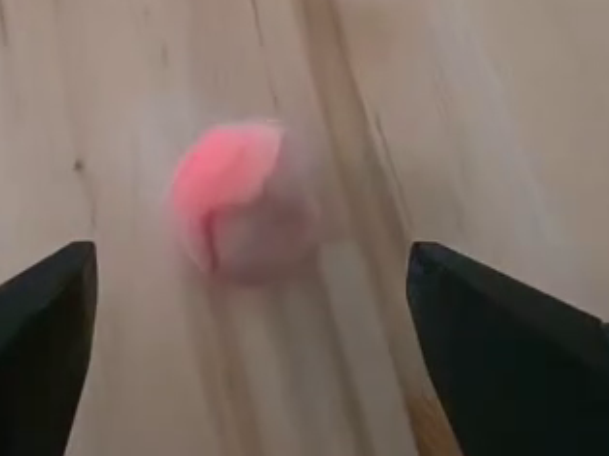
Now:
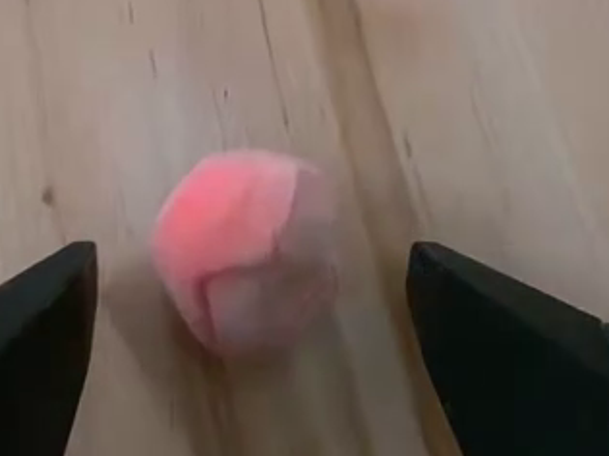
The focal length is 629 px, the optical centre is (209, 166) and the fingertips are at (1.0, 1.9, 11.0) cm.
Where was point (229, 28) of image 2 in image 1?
[227, 27]
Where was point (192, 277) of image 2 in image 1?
[199, 215]
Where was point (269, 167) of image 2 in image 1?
[259, 130]
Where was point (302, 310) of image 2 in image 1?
[288, 245]
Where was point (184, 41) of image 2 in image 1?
[190, 38]
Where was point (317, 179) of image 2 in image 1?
[300, 142]
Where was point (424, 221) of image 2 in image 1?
[394, 187]
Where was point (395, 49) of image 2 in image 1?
[369, 45]
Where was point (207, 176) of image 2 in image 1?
[210, 141]
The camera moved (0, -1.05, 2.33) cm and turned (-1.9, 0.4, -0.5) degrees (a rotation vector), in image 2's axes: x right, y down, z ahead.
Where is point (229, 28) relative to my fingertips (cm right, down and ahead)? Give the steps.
Same point in image 1: (227, 27)
Lens distortion: small
Corrected for the turn = (227, 27) rotated by (1.9, -0.4, 0.5) degrees = (224, 5)
Parallax in y = 5 - 28 = -23 px
Pixels from centre = 5 - 166 = -161 px
Depth = (focal length * move down - pixels from centre * move ahead) / parallax = (629 * (-1.05) - (-161) * 2.33) / (-23) = (-660.45 - (-375.13)) / (-23) = -285.32 / (-23) = 12.4 cm
Right of the camera = (x - centre x) * depth / focal length = (229 - 209) * 12.4 / 629 = 0.4 cm
Down from the camera = (y - centre y) * depth / focal length = (28 - 166) * 12.4 / 629 = -2.7 cm
Offset = (right, down, depth) - fingertips = (0.4, -2.7, 12.4) - (1.0, 1.9, 11.0) = (-0.6, -4.6, 1.4) cm
If I closed now, would that point be between the fingertips? no
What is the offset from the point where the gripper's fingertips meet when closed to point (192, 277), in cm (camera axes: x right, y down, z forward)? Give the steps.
Same point in image 1: (199, 215)
Lens distortion: small
Corrected for the turn = (199, 215) rotated by (1.9, -0.4, 0.5) degrees = (194, 194)
Parallax in y = 194 - 277 = -83 px
Pixels from centre = 194 - 166 = 28 px
Depth = (focal length * move down - pixels from centre * move ahead) / parallax = (629 * (-1.05) - 28 * 2.33) / (-83) = (-660.45 - 65.24) / (-83) = -725.69 / (-83) = 8.7 cm
Right of the camera = (x - centre x) * depth / focal length = (192 - 209) * 8.7 / 629 = -0.2 cm
Down from the camera = (y - centre y) * depth / focal length = (277 - 166) * 8.7 / 629 = 1.5 cm
Offset = (right, down, depth) - fingertips = (-0.2, 1.5, 8.7) - (1.0, 1.9, 11.0) = (-1.2, -0.4, -2.3) cm
If I closed now, would that point be between the fingertips? maybe
